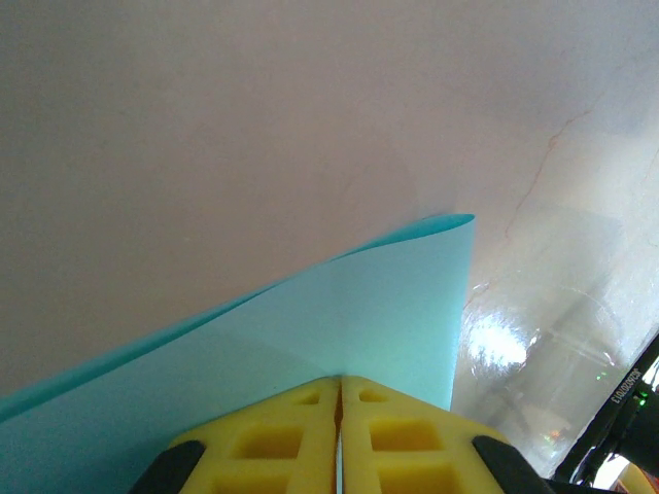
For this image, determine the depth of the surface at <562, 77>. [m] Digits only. 0.106
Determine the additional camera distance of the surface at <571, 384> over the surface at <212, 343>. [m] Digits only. 0.172
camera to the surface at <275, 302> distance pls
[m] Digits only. 0.072
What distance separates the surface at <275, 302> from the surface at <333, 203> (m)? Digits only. 0.020
